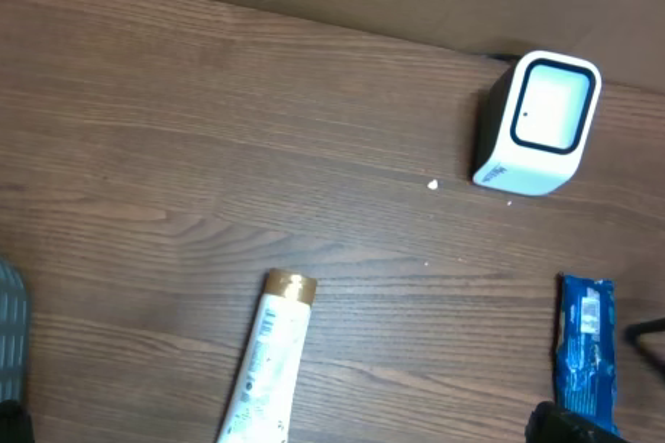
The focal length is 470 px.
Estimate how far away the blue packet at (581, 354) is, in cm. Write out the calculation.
Actual span ≈ 5.7 cm
Endpoints: (555, 355), (613, 353)
Apparent span = √((613 − 555)² + (355 − 353)²) = 58 px
Distance = focal length × actual span ÷ apparent span = 470 × 5.7 ÷ 58 = 46.2 cm
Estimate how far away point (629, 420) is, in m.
0.490
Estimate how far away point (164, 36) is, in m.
0.522
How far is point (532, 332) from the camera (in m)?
0.498
